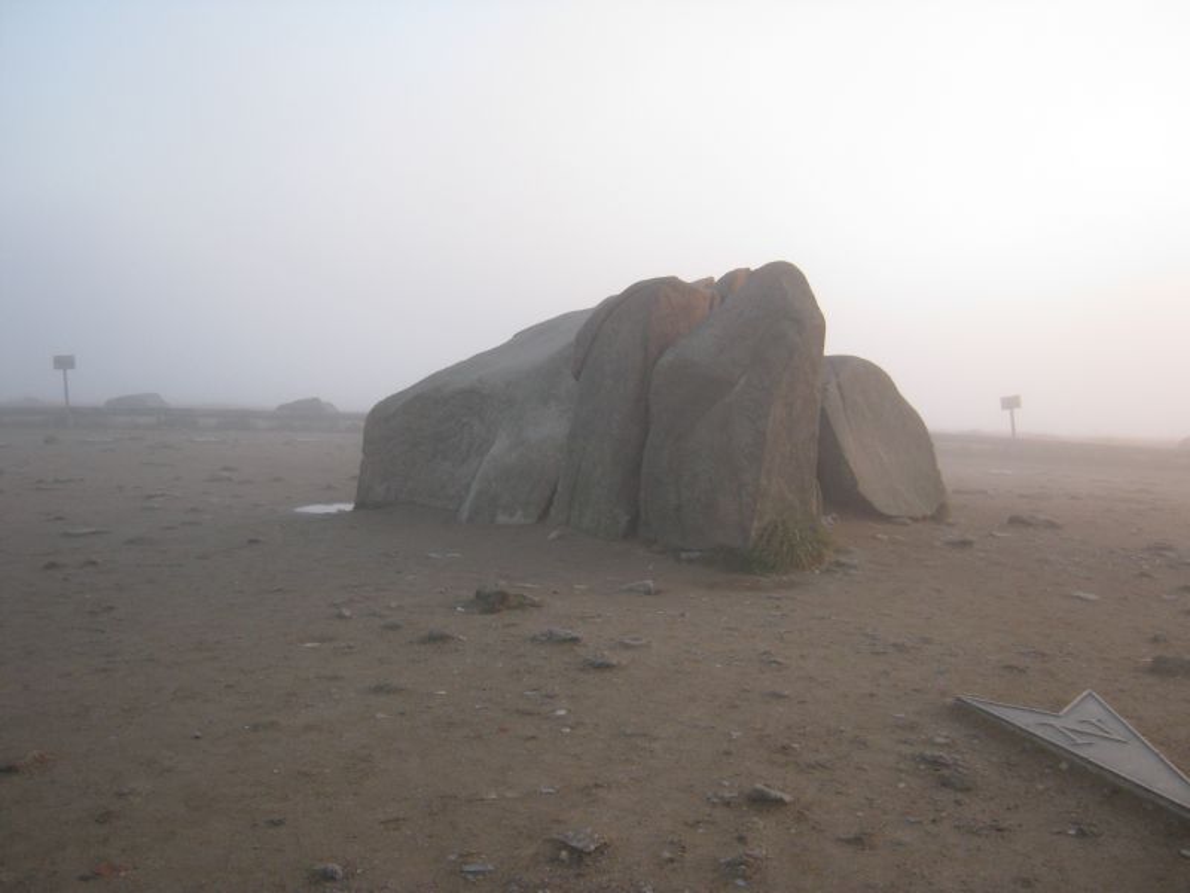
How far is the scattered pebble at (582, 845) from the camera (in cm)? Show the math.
Edges: (550, 843), (608, 843)
Real span ~ 20.2 cm
Span in pixels = 608 - 550 = 58 px
Focal length ~ 940 px
Distance from the camera = focal length * real span / span in pixels = 940 * 20.2 / 58 = 327.4 cm
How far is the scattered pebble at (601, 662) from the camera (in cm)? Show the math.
Edges: (583, 663), (619, 663)
Real span ~ 19.7 cm
Span in pixels = 619 - 583 = 36 px
Distance from the camera = focal length * real span / span in pixels = 940 * 19.7 / 36 = 514.4 cm
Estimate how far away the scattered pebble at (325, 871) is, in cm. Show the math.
Edges: (311, 872), (343, 872)
Real span ~ 10.7 cm
Span in pixels = 343 - 311 = 32 px
Distance from the camera = focal length * real span / span in pixels = 940 * 10.7 / 32 = 314.3 cm
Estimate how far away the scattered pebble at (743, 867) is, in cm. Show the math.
Edges: (720, 869), (762, 869)
Real span ~ 14.1 cm
Span in pixels = 762 - 720 = 42 px
Distance from the camera = focal length * real span / span in pixels = 940 * 14.1 / 42 = 315.6 cm
